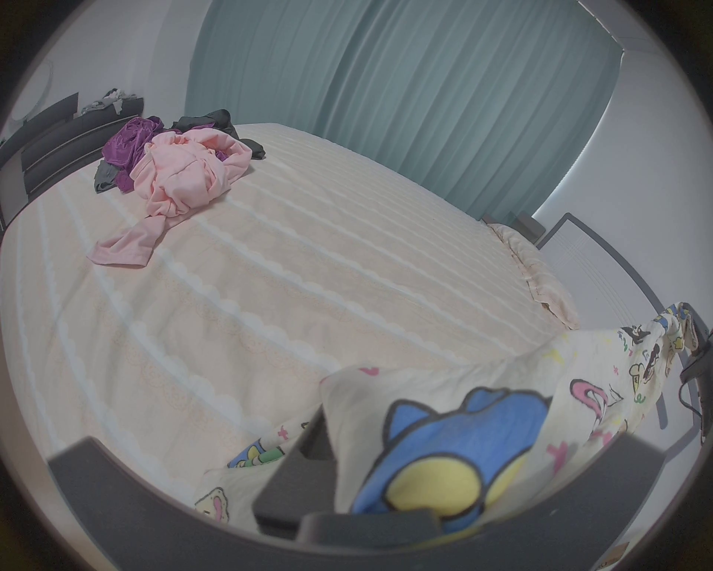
Question: I'd like the distance from the camera to the surface at (257, 286). Answer in inches. Round it.
Answer: 8

Question: I'd like the distance from the camera to the surface at (436, 236). Answer in inches. Round it.
Answer: 20

Question: I'd like the distance from the camera to the surface at (331, 137). Answer in inches. Round it.
Answer: 46

